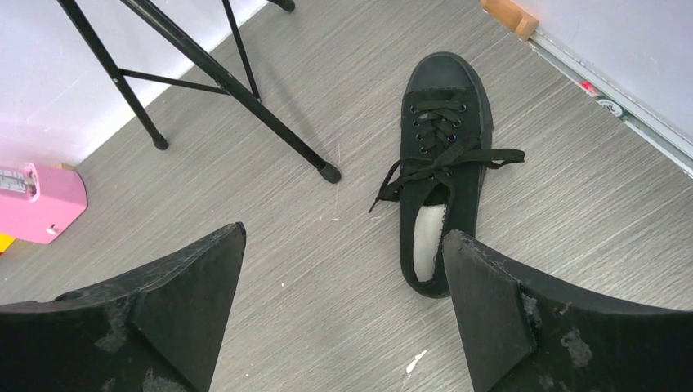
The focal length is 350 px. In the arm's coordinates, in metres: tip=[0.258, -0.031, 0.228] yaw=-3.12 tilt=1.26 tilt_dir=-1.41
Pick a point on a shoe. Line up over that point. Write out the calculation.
Shoe: pixel (449, 155)
Where the gripper would land: (429, 284)
Gap right in the picture: about 0.033 m
Gap up in the picture: about 0.101 m
Picture right, in the arm's axes = (cos(yaw), sin(yaw)) = (cos(-3.12), sin(-3.12)) = (-1.000, -0.022)
Picture up, in the arm's axes = (-sin(yaw), cos(yaw)) = (0.022, -1.000)
Move = gap right * picture right + gap up * picture up = 0.033 * (-1.000, -0.022) + 0.101 * (0.022, -1.000) = (-0.031, -0.102) m
Goal = tip + move = (0.258, -0.031) + (-0.031, -0.102) = (0.227, -0.133) m
Distance to move = sqrt((-0.031)^2 + (-0.102)^2) = 0.107 m
Lined up before the move (within 0.02 m)? 0.107 >= 0.02, so no
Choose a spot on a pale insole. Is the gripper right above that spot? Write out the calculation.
Pale insole: pixel (431, 212)
Where the gripper would land: (429, 284)
Gap right in the picture: about 0.009 m
Gap up in the picture: about 0.064 m
Picture right, in the arm's axes = (cos(yaw), sin(yaw)) = (cos(-3.12), sin(-3.12)) = (-1.000, -0.022)
Picture up, in the arm's axes = (-sin(yaw), cos(yaw)) = (0.022, -1.000)
Move = gap right * picture right + gap up * picture up = 0.009 * (-1.000, -0.022) + 0.064 * (0.022, -1.000) = (-0.008, -0.064) m
Goal = tip + move = (0.258, -0.031) + (-0.008, -0.064) = (0.250, -0.095) m
Distance to move = sqrt((-0.008)^2 + (-0.064)^2) = 0.064 m
Lined up (within 0.02 m)? 0.064 >= 0.02, so no
